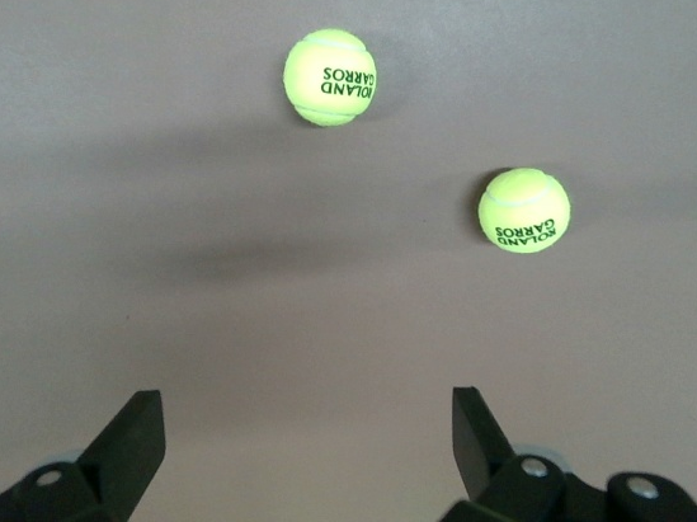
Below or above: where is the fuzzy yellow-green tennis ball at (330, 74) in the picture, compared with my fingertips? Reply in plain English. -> The fuzzy yellow-green tennis ball at (330, 74) appears above the fingertips in the picture.
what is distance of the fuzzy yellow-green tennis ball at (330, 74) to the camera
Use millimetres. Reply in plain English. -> 330 mm.
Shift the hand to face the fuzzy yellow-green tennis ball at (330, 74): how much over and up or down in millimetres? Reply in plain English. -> Adjust 6 mm to the right and 137 mm up.
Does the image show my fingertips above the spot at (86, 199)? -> No.
